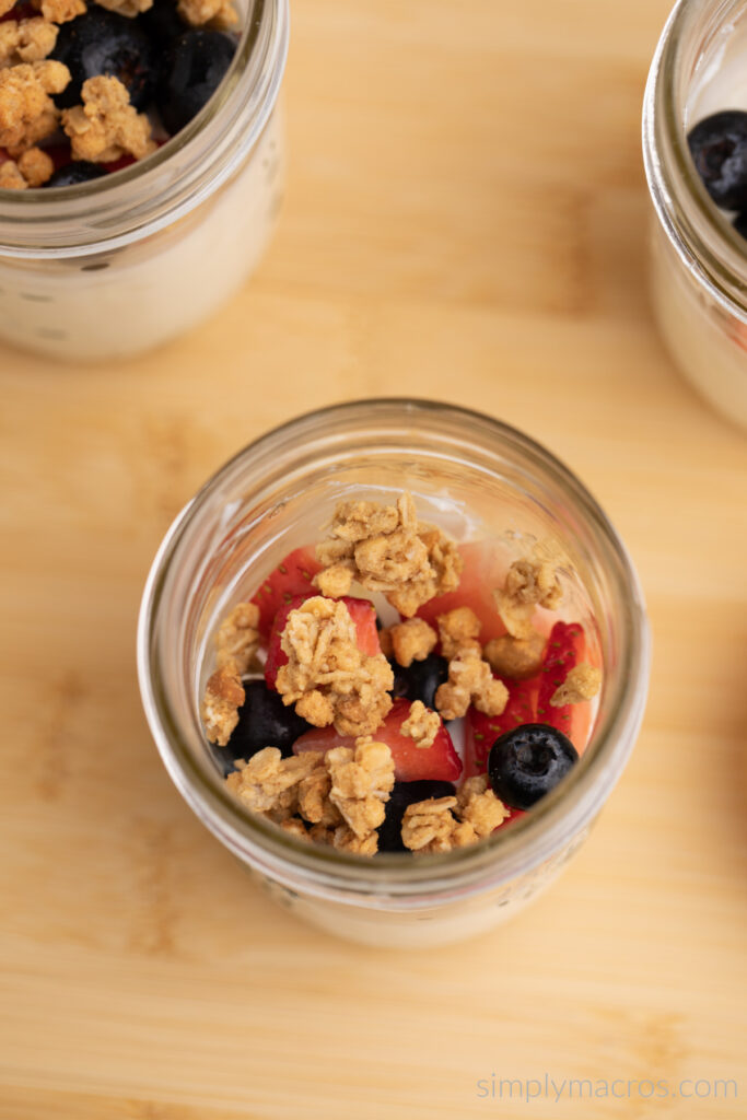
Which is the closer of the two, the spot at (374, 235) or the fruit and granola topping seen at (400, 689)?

The fruit and granola topping seen at (400, 689)

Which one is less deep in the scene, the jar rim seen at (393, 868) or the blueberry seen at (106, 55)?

The jar rim

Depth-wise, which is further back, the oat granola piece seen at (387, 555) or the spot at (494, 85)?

The spot at (494, 85)

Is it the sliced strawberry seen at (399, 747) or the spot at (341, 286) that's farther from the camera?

The spot at (341, 286)

